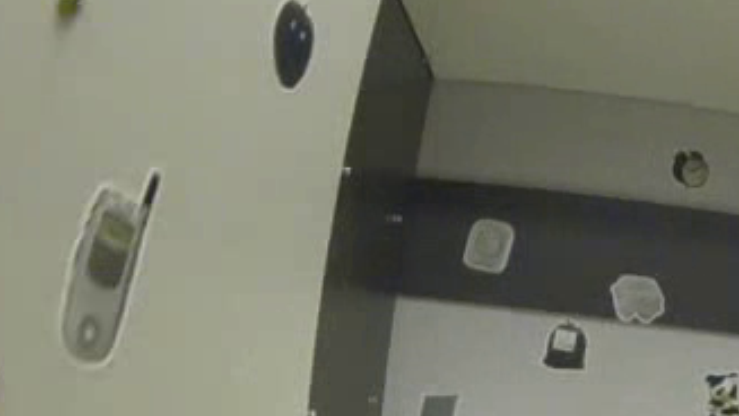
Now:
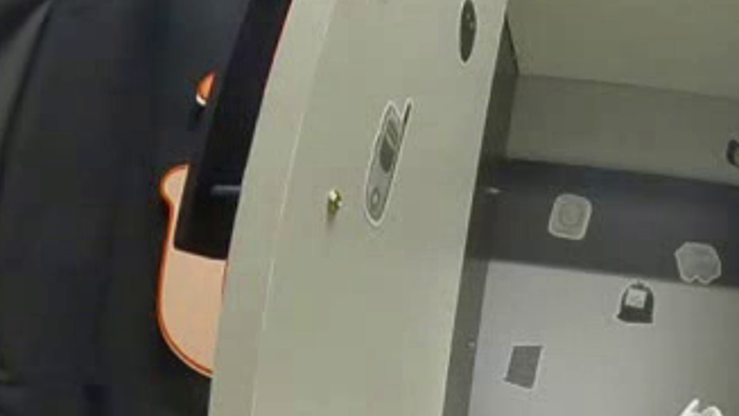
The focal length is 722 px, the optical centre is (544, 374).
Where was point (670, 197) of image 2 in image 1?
[607, 221]
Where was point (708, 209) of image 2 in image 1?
[652, 234]
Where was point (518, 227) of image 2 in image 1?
[428, 258]
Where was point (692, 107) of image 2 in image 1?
[635, 114]
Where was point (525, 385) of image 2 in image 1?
out of view
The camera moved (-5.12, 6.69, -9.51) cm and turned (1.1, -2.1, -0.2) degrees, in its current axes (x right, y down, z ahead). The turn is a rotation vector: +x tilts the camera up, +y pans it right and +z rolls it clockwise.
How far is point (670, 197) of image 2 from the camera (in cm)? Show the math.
Same point in image 1: (607, 221)
Lens distortion: too large to triangulate
Estimated depth ≈ 71.1 cm
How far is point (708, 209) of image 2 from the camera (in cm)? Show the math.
Same point in image 1: (652, 234)
Lens distortion: too large to triangulate
Estimated depth ≈ 71.0 cm
